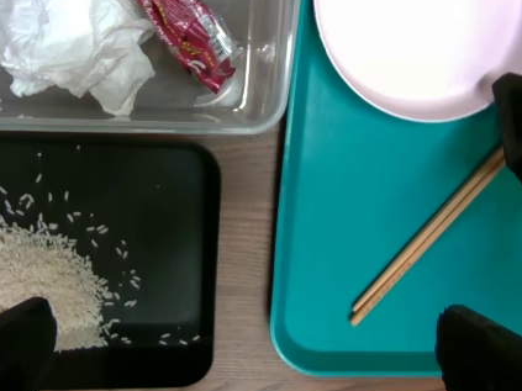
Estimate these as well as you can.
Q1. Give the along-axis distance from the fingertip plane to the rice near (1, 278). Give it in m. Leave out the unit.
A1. 0.173

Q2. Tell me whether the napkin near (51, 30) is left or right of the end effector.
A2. left

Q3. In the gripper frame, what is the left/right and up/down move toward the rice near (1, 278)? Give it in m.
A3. 0.191 left and 0.133 down

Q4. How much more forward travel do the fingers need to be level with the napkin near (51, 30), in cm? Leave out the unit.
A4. 18.4

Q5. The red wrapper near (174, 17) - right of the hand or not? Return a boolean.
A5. False

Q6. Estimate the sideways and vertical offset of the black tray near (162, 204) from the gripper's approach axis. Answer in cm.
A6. 6.7 left and 8.4 down

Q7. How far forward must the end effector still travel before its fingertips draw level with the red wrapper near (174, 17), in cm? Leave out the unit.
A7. 20.9

